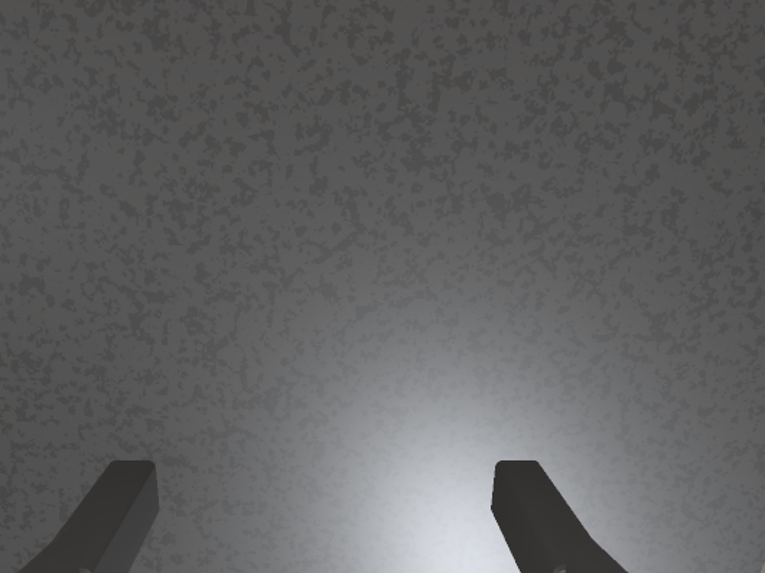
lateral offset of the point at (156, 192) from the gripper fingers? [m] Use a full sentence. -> Seen from the wrist camera, the point at (156, 192) is offset from the fingertips by 0.030 m left.
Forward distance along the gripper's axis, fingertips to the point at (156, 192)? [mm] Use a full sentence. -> Along where the gripper points, the separation between its tips and the point at (156, 192) is 5 mm.
